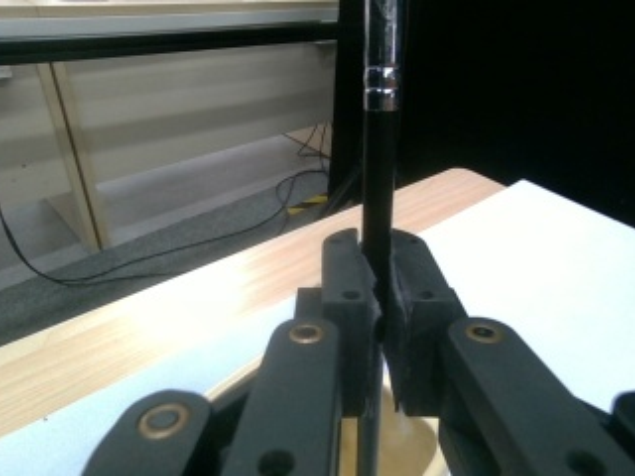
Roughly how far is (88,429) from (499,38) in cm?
115.7

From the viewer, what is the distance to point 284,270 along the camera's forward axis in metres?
0.43

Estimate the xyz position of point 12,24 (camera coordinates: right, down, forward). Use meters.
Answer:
(-0.665, -0.466, 0.953)

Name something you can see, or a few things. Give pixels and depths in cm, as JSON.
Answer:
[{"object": "black shaft", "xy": [380, 169], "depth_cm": 8.7}]

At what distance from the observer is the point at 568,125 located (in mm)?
970

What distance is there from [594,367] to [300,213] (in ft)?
4.92

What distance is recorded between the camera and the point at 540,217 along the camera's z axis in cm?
51.3

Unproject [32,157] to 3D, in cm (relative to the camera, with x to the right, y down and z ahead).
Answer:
(-75.1, -21.2, 115.0)

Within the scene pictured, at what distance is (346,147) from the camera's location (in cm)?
143.3

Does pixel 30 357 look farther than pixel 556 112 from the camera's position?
No

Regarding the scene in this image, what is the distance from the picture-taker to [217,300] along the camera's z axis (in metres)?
0.39

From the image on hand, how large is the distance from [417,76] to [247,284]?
1130 millimetres

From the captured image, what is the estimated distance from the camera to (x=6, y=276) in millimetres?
1309

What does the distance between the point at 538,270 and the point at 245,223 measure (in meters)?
1.35

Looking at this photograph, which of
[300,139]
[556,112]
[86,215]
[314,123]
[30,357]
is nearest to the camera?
[30,357]

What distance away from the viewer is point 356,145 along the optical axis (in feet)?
4.70

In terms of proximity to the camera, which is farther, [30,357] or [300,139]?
[300,139]

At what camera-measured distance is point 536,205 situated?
1.762ft
